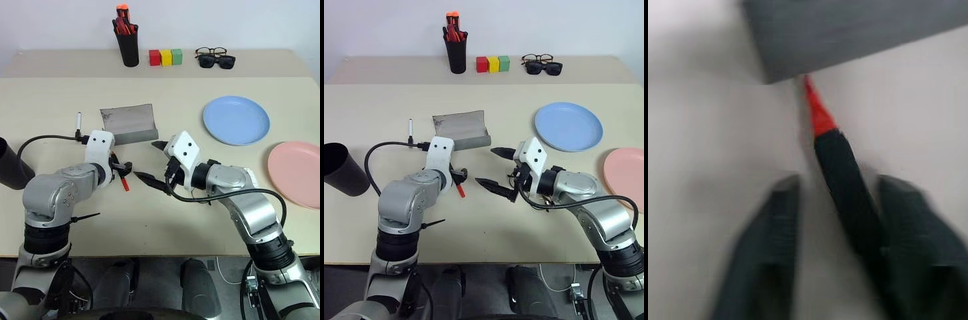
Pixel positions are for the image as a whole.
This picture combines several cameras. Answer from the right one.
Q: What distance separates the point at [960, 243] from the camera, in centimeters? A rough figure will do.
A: 7 cm
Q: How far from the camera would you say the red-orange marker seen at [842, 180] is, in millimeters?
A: 107 mm
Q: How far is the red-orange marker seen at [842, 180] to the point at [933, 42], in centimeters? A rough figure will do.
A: 9 cm
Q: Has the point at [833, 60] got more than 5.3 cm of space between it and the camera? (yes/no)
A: Yes
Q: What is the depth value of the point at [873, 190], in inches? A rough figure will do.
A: 4 in
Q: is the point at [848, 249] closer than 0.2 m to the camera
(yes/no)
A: Yes
